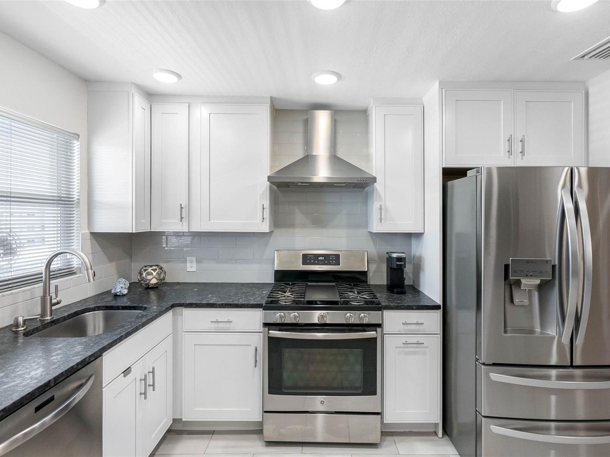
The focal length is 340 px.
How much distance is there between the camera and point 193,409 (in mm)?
2331

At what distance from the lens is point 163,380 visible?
2.18 meters

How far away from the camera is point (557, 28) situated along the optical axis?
166cm

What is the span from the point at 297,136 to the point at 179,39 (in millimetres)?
1302

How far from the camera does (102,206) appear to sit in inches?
95.4

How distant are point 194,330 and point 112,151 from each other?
1.38 metres

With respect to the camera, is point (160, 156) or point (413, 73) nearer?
point (413, 73)

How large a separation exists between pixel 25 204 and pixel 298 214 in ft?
5.98

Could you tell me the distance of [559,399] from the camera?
179cm

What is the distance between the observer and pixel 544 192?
5.87 feet

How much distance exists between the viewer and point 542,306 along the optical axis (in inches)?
72.0

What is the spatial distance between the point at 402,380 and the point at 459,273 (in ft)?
2.71

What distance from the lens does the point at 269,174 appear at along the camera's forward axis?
8.66 ft

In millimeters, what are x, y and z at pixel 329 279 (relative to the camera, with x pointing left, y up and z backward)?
(-212, -427, -2869)

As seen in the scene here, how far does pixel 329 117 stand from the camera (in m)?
2.78

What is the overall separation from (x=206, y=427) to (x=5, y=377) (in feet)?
4.93

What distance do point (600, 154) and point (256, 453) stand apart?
2.98 m

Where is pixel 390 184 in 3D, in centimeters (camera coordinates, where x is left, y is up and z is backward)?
(-66, 34, -259)

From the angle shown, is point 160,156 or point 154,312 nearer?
point 154,312

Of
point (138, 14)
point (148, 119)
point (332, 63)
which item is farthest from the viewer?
point (148, 119)

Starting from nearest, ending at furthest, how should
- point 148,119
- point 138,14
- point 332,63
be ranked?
point 138,14, point 332,63, point 148,119

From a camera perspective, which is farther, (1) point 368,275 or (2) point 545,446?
(1) point 368,275

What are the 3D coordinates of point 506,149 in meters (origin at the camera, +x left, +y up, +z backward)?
(-1.39, 0.54, -2.31)
